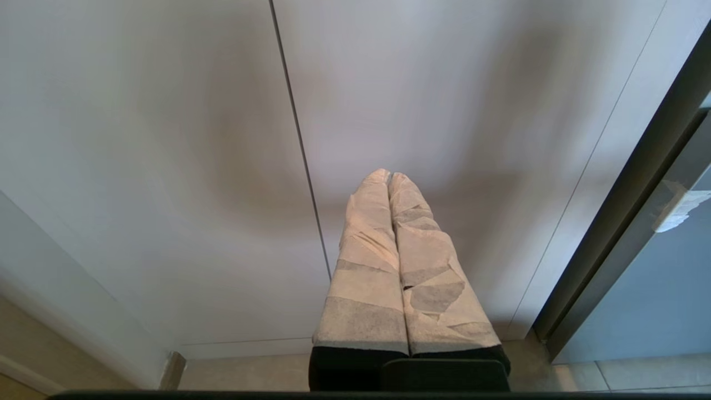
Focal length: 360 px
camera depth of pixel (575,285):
818 mm
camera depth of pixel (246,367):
1031 mm
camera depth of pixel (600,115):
519 mm
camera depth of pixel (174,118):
474 mm
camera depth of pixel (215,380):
1020 mm
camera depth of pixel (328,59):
434 mm
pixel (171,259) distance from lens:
683 mm
